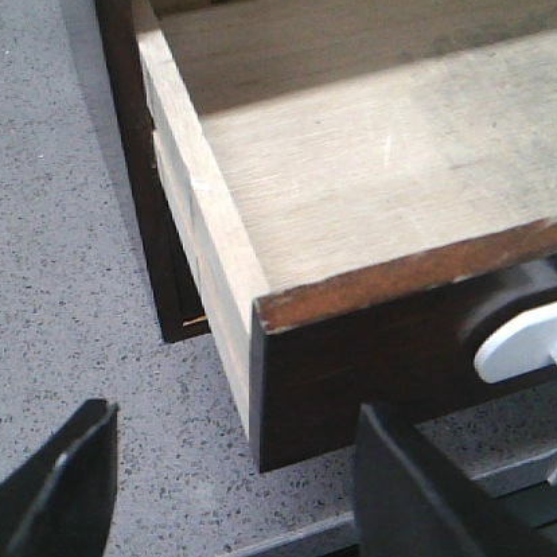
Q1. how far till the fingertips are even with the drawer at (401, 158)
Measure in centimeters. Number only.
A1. 17.3

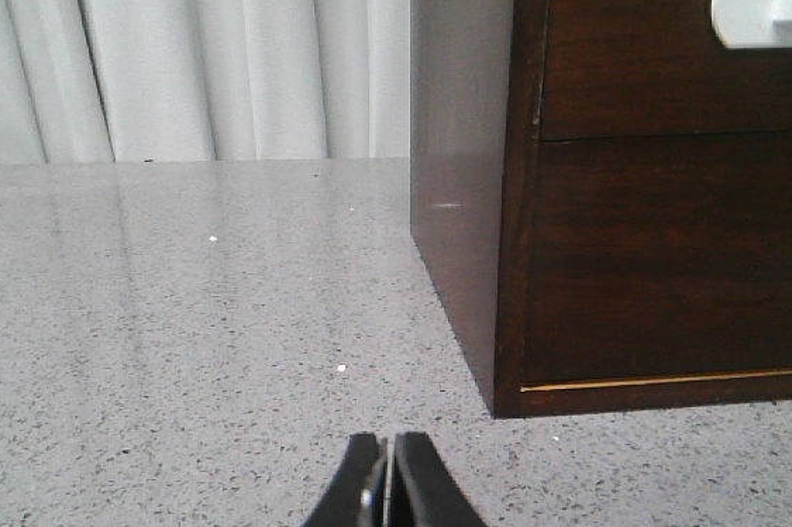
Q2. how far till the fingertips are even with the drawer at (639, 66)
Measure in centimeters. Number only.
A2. 15.5

